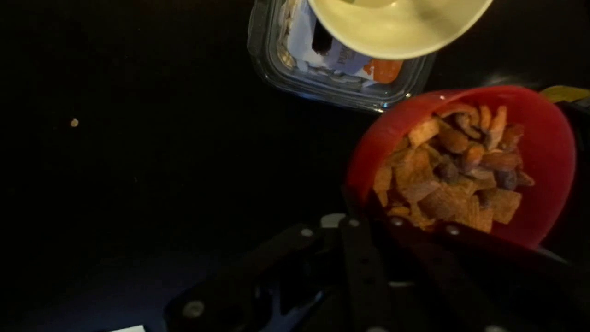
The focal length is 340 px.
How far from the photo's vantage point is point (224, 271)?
100 mm

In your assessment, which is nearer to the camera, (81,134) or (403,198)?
(403,198)

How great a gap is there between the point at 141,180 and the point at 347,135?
22.4cm

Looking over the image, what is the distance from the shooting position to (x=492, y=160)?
18.0 cm

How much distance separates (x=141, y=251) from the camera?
15.33 inches

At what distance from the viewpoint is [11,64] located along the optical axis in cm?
30.4

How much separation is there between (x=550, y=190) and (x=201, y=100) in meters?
0.286

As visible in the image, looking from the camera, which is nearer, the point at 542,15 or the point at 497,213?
the point at 497,213

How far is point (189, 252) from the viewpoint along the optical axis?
39.8 cm

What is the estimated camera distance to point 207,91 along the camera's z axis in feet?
1.083

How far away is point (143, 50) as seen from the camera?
1.017 feet

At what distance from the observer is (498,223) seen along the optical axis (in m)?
0.200

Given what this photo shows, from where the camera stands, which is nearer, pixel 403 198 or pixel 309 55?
pixel 403 198

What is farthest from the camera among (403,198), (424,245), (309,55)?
(309,55)

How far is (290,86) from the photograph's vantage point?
0.895 ft

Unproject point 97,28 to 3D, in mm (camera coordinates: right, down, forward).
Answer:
(-176, -123, 299)

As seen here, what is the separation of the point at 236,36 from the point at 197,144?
113mm

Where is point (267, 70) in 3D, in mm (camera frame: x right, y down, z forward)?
(-23, -75, 262)

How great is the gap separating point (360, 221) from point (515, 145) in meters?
0.118

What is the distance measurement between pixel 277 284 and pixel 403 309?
1.51 inches

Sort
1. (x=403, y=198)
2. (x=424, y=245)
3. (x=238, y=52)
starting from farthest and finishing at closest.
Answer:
(x=238, y=52), (x=403, y=198), (x=424, y=245)

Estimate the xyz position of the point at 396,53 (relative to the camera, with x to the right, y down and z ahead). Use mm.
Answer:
(61, -70, 207)

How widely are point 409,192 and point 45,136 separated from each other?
343 millimetres
